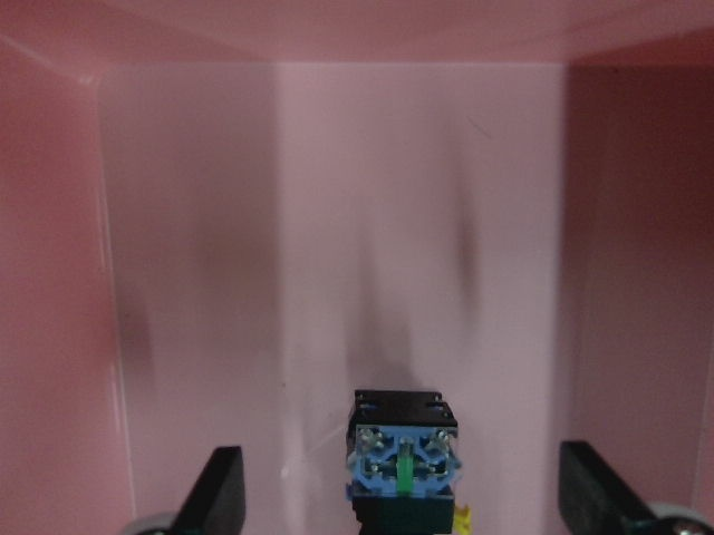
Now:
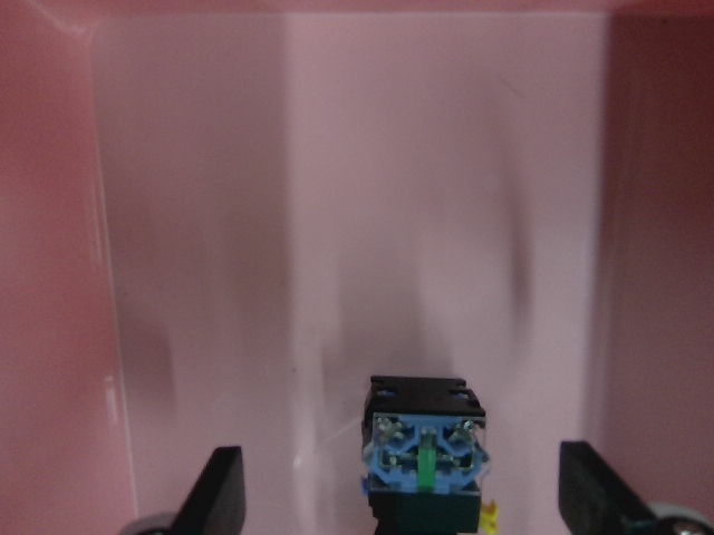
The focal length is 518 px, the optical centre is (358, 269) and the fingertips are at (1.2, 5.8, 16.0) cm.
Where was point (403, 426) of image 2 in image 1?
[383, 436]
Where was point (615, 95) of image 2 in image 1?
[574, 135]
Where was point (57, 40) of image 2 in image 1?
[65, 84]
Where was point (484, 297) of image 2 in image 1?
[457, 317]
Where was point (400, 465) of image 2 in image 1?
[381, 472]
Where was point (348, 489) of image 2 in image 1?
[333, 496]
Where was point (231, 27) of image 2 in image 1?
[227, 74]
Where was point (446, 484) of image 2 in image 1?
[423, 489]
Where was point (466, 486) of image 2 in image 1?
[441, 491]
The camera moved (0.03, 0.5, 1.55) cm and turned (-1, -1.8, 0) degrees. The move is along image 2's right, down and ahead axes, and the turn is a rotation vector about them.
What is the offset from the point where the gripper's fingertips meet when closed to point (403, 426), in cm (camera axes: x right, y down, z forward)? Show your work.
Match in image 1: (383, 436)
Lens distortion: small
Without the rotation = (383, 436) rotated by (1, 1.8, 0) degrees = (399, 426)
Disparity in x = 399 - 403 = -4 px, too small to triangulate
Estimated depth ≈ 14.9 cm
Right of the camera = (x - centre x) × depth / focal length = (403 - 358) × 14.9 / 518 = 1.3 cm
Down from the camera = (y - centre y) × depth / focal length = (426 - 269) × 14.9 / 518 = 4.5 cm
From the fingertips = (right, down, depth) - fingertips = (1.3, 4.5, 14.9) - (1.2, 5.8, 16.0) = (0.1, -1.3, -1.1) cm
Between the fingers? maybe
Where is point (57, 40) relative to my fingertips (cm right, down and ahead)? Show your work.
Match in image 1: (65, 84)
Lens distortion: small
Without the rotation = (65, 84) rotated by (1, 1.8, 0) degrees = (84, 77)
Disparity in y = 77 - 40 = 37 px
Pixels from centre = 77 - 269 = -192 px
Depth = (focal length × move down - pixels from centre × move ahead) / disparity = (518 × 0.5 - (-192) × 1.55) / 37 = (259 - (-297.6)) / 37 = 556.6 / 37 = 15.0 cm
Right of the camera = (x - centre x) × depth / focal length = (57 - 358) × 15.0 / 518 = -8.7 cm
Down from the camera = (y - centre y) × depth / focal length = (40 - 269) × 15.0 / 518 = -6.6 cm
From the fingertips = (right, down, depth) - fingertips = (-8.7, -6.6, 15.0) - (1.2, 5.8, 16.0) = (-9.9, -12.4, -1.0) cm
Between the fingers? no
